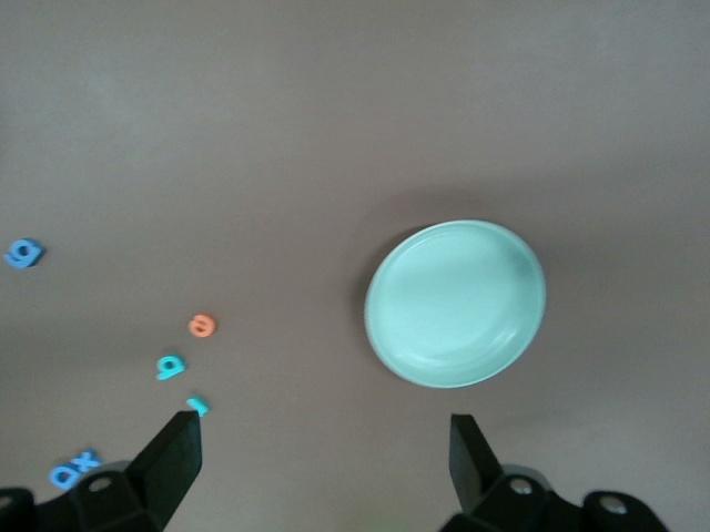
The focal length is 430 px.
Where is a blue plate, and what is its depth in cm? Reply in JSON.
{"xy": [455, 304], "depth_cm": 49.2}
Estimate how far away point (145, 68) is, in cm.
40.0
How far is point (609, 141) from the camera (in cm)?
45.3
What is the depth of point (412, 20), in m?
0.405
